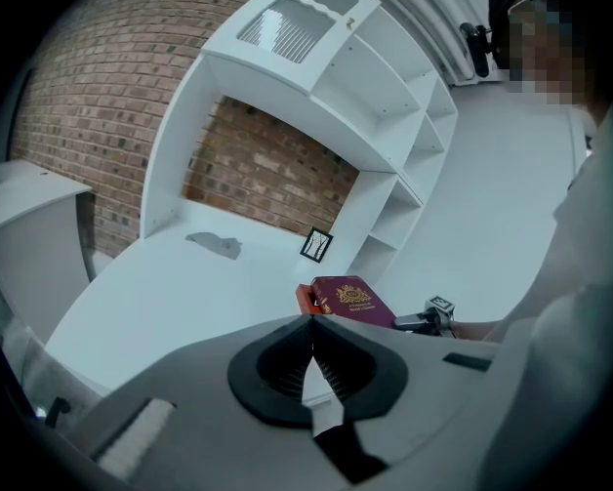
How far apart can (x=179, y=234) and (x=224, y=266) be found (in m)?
0.206

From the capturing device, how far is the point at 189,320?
214 mm

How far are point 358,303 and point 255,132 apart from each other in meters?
0.728

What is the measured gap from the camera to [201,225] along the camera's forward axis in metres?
0.525

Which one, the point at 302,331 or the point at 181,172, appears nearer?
the point at 302,331

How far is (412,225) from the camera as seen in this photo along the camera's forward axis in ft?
2.095

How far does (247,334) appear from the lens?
75mm

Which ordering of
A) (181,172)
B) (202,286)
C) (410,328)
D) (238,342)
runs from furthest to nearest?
(181,172)
(202,286)
(410,328)
(238,342)

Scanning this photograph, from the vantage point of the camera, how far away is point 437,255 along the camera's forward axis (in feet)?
2.442

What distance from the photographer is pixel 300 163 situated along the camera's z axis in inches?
25.00

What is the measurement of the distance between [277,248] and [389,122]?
803mm

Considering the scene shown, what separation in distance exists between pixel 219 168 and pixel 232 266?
1.432 ft

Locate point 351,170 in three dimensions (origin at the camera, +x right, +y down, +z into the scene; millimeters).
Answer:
(245, -408, 729)

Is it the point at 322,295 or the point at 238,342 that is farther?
the point at 322,295

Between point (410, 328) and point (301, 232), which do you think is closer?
point (410, 328)

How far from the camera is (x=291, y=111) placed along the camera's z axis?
0.382m

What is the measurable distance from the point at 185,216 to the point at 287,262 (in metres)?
0.457

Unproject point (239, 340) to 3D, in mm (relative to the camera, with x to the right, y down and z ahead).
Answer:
(-36, 51, 68)

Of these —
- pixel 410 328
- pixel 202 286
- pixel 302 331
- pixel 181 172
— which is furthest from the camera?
pixel 181 172

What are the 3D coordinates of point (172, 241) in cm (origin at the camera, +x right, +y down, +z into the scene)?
(-40.3, -1.1, 35.6)

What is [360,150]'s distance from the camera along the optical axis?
0.460 metres

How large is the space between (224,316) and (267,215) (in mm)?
528

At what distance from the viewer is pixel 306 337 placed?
0.312 feet
